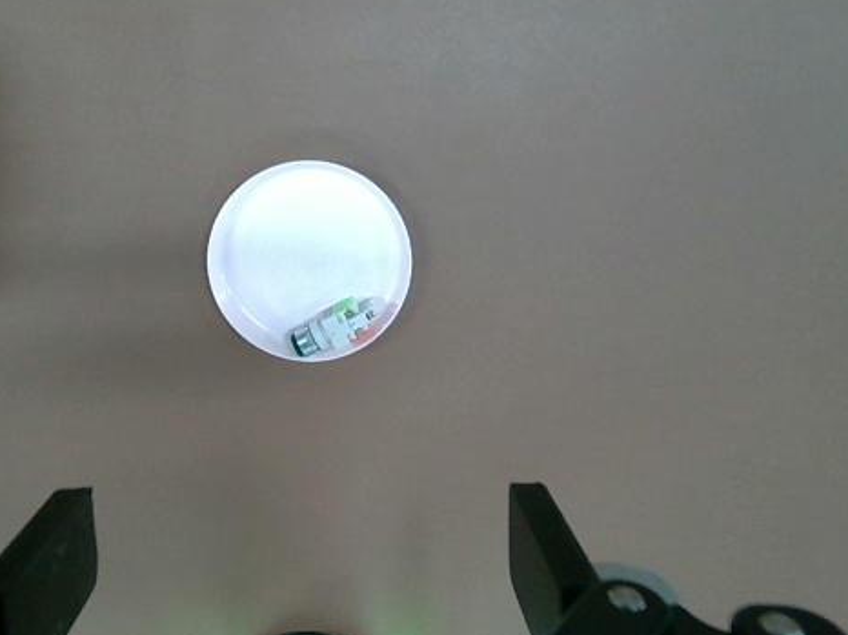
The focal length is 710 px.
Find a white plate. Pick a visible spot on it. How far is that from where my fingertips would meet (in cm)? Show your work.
Where the fingertips would meet: pixel (301, 499), depth ≈ 16.4 cm
White plate: pixel (304, 239), depth ≈ 64.7 cm
Forward = object depth − fingertip depth = 64.7 − 16.4 = 48.3 cm
Right of the fingertips ≈ -2.9 cm
Down from the fingertips ≈ -6.3 cm
Straight-line distance = √(forward² + right² + down²) = √(48.3² + (-2.9)² + (-6.3)²) = 48.8 cm
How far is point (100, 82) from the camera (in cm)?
62.8
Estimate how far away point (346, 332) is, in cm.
62.5
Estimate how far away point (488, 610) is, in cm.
71.0
